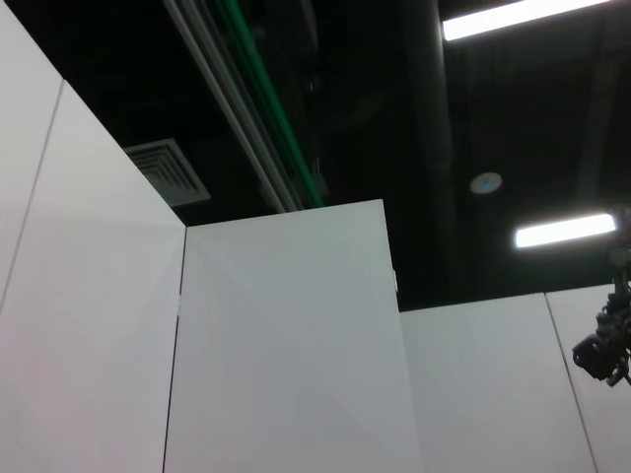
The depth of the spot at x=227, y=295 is 1.15 m.
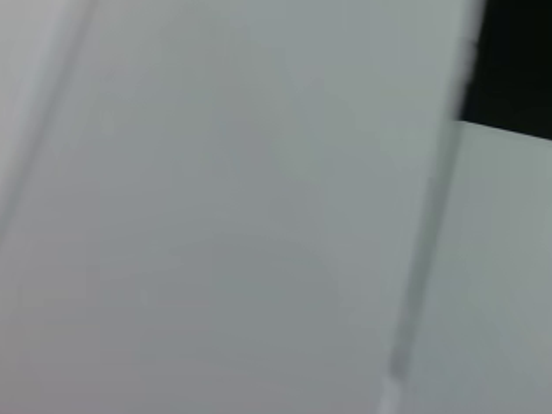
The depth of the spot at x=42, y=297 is 1.02 m.
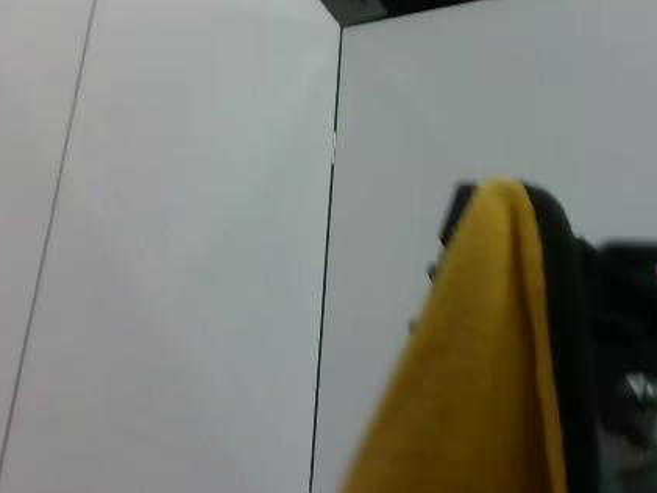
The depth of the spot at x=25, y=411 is 0.68 m.
